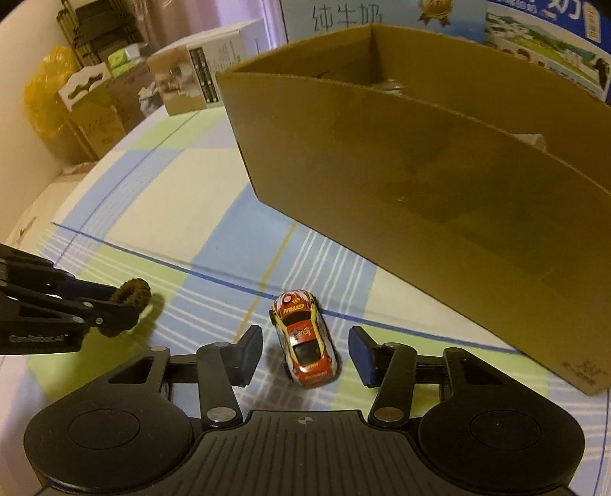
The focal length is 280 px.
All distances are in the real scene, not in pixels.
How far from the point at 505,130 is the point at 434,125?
0.745 ft

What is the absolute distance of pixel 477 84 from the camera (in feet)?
0.69

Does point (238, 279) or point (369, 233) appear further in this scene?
point (238, 279)

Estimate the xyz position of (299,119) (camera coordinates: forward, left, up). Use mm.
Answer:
(143, 3, 79)

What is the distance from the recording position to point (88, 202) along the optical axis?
0.33 meters

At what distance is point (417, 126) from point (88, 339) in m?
0.29

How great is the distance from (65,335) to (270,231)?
176 mm

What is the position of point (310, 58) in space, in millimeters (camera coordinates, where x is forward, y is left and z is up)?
(207, -4, 183)

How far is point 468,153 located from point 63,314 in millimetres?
206

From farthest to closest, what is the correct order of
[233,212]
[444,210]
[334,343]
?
1. [233,212]
2. [334,343]
3. [444,210]

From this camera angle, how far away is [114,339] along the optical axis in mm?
197

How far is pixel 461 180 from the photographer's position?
10.4 centimetres

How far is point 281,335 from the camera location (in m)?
0.17

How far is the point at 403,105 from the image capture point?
97 millimetres

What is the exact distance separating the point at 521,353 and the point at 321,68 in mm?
287

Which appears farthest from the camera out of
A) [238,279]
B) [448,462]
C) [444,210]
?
[238,279]

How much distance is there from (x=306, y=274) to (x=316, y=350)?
0.219 ft

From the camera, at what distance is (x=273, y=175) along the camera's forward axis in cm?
20.9

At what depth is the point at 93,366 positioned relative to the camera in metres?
0.18

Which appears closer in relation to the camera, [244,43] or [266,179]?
[266,179]

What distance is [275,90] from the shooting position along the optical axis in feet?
0.45

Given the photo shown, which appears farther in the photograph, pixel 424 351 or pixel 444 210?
pixel 424 351

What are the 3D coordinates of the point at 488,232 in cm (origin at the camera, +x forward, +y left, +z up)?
(11.2, -8.4, 1.5)
